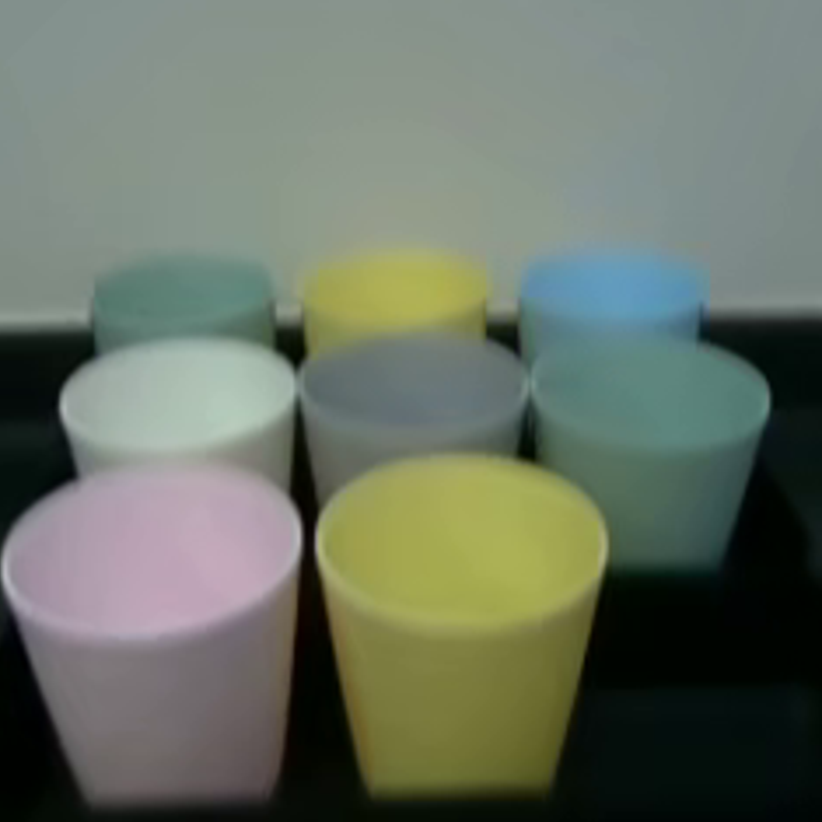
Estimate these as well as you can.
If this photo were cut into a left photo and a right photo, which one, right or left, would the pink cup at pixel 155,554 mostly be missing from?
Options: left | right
right
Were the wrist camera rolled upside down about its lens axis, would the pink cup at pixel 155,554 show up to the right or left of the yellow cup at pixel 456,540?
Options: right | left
right
